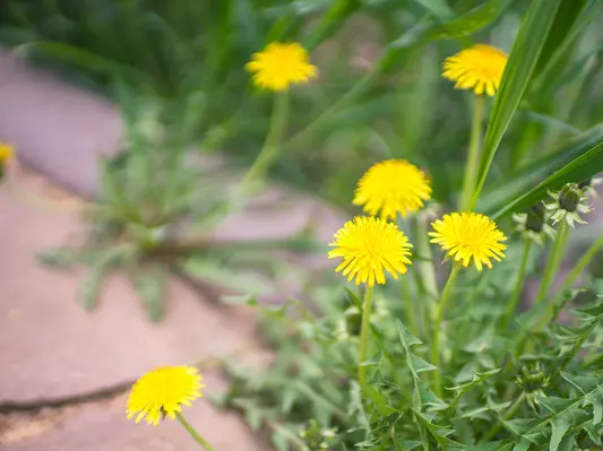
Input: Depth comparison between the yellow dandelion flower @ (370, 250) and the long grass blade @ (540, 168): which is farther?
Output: The farther one is the long grass blade.
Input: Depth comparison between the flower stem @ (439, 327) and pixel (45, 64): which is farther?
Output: The farther one is pixel (45, 64).
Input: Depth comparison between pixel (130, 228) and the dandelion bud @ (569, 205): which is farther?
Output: The farther one is pixel (130, 228).
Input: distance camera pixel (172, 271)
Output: The camera is 22.8 in from pixel (172, 271).
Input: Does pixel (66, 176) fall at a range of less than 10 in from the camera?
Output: No
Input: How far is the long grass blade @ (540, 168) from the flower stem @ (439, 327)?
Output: They're about 4.0 in apart.
